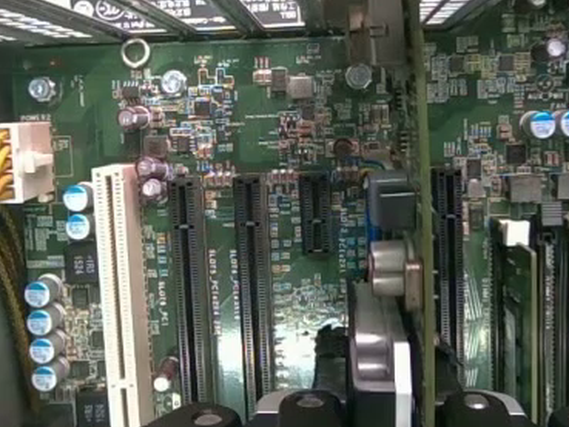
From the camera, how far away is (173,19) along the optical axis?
0.161 m

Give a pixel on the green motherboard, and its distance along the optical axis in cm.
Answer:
[316, 91], 19.0 cm

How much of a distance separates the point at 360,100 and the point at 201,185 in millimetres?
57

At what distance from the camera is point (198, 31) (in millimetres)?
184

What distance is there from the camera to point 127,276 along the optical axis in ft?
0.632

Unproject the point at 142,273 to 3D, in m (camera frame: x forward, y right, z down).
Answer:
(0.200, -0.045, 0.019)

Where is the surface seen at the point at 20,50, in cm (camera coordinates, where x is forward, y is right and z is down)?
(19.5, -8.3, -5.2)

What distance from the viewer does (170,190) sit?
0.193 meters

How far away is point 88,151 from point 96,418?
8.7 cm

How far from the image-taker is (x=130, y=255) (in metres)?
0.193

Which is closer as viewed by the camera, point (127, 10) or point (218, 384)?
point (127, 10)

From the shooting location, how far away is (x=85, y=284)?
0.671 feet

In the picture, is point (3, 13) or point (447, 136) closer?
point (3, 13)

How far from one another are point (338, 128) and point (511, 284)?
0.071 metres

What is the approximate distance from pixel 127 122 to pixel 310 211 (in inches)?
2.45

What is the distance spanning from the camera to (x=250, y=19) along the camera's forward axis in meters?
0.164

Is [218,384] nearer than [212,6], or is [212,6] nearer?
[212,6]

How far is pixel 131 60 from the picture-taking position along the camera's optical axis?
19.3 centimetres
